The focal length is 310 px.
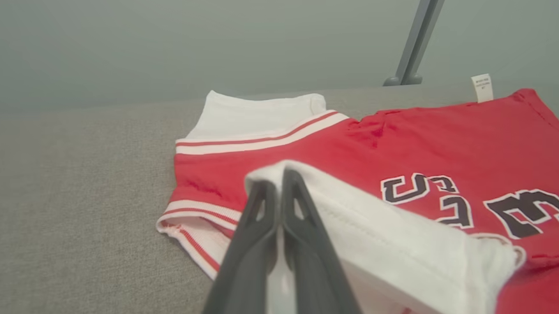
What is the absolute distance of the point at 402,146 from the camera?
272 millimetres

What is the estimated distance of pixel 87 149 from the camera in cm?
24.9

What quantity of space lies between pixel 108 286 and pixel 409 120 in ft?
0.921

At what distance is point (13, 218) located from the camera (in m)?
0.191

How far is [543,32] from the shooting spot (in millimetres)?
790

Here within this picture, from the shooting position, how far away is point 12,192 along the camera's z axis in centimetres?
20.8

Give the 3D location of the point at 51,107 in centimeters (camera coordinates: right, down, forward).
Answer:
(-39.2, -8.6, 53.6)

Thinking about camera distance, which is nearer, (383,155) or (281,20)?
(383,155)

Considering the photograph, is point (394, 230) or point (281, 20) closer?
point (394, 230)

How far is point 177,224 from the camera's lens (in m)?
0.191

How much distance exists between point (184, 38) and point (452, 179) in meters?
0.478

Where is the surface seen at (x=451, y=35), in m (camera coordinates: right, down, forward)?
(0.409, -0.288, 0.724)

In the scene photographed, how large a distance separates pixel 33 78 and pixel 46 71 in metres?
0.025

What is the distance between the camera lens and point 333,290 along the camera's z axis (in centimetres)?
6.4

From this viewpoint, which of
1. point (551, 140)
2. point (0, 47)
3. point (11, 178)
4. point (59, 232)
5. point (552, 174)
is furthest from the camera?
point (0, 47)

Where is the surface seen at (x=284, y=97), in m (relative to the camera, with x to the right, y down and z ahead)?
(0.006, -0.068, 0.355)

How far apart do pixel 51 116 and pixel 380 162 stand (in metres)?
0.295

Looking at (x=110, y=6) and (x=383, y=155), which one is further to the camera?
(x=110, y=6)

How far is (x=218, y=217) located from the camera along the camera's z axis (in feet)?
0.613

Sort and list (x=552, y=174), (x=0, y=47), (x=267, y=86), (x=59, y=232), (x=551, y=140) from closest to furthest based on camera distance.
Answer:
(x=59, y=232) < (x=552, y=174) < (x=551, y=140) < (x=0, y=47) < (x=267, y=86)

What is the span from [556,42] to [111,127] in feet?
3.632

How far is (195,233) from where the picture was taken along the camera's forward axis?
0.185 meters

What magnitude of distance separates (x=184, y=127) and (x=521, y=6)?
87.0cm
